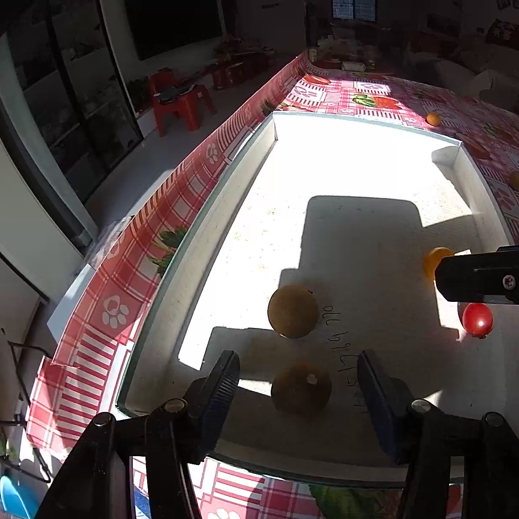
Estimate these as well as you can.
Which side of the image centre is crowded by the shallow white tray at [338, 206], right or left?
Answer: Right.
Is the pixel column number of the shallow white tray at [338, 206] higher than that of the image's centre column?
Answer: Yes.
